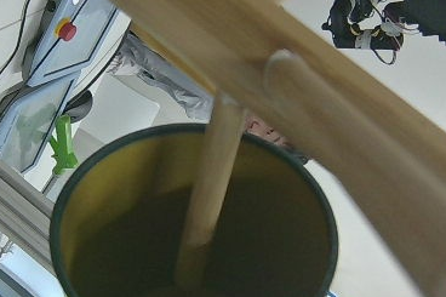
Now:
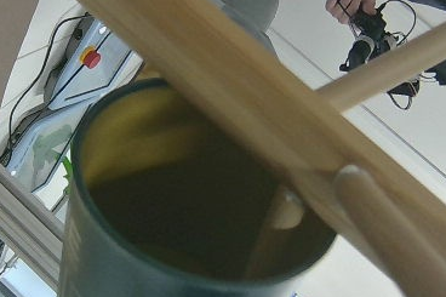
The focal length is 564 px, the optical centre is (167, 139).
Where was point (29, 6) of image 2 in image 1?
out of view
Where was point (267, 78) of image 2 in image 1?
out of view
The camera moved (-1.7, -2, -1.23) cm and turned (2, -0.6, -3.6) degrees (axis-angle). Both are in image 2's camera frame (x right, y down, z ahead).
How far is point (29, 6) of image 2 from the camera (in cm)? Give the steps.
Match in image 1: out of view, so can't triangulate
Estimated depth ≈ 48.1 cm
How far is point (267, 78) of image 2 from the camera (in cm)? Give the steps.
Match in image 1: out of view, so can't triangulate
Estimated depth ≈ 14.3 cm
